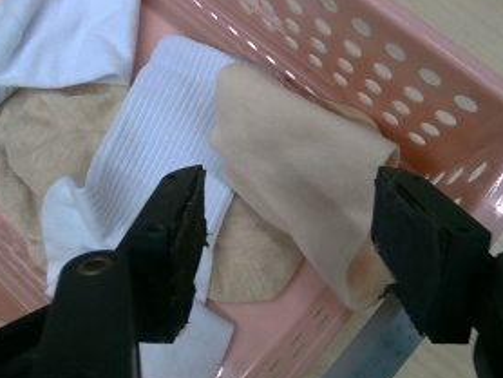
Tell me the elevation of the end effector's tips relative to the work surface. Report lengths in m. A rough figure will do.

The tips are 0.09 m up.

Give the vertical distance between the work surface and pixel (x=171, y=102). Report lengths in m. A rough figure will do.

It's 0.02 m up.

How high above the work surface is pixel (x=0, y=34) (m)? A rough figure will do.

Its height is 0.03 m.

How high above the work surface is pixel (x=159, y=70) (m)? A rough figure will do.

Its height is 0.02 m.

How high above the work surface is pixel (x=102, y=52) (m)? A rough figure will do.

Its height is 0.02 m.

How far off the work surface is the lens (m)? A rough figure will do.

It's 0.20 m up.

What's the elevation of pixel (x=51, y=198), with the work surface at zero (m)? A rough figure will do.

Its height is 0.03 m.

